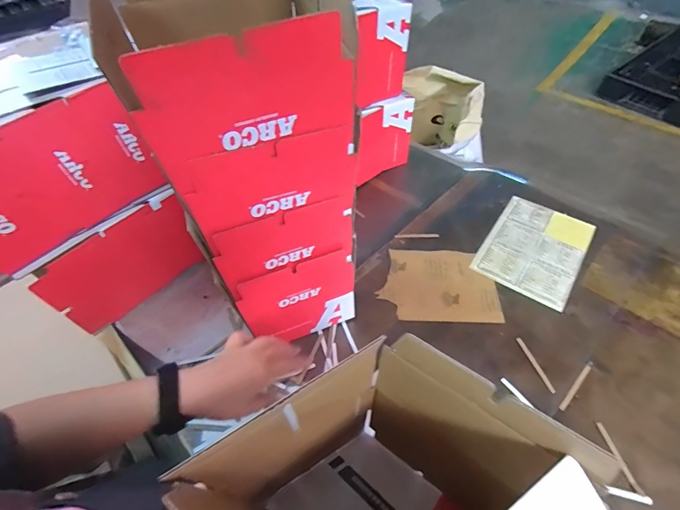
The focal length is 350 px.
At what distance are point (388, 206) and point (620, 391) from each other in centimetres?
54.0

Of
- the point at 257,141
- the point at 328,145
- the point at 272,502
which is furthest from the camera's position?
the point at 272,502

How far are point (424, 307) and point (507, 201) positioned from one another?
35.8 centimetres

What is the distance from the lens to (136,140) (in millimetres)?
544

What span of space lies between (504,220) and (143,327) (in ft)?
2.529

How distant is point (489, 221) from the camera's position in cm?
78.0

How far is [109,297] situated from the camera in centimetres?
63.8

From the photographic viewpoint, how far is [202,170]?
0.314 meters

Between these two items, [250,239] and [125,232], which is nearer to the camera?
[250,239]

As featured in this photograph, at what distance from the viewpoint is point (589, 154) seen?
2.239 metres

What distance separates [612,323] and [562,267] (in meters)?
0.129

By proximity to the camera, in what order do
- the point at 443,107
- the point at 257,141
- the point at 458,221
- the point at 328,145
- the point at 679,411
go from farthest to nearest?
the point at 443,107 > the point at 458,221 > the point at 679,411 > the point at 328,145 > the point at 257,141

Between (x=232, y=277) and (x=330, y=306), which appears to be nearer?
(x=232, y=277)

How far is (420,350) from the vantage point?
0.258 m

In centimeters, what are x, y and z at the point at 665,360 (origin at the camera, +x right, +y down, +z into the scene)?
(53.8, 17.5, 58.0)

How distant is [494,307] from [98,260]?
2.310 feet

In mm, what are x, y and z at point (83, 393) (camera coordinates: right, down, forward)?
(-268, 145, 367)

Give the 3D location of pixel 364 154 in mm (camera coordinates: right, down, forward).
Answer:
(58, -243, 848)

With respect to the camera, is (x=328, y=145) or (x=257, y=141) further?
(x=328, y=145)

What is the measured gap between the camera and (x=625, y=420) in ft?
1.706

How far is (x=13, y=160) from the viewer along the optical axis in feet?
1.523

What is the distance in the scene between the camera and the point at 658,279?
66.2cm

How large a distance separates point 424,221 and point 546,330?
1.059 ft
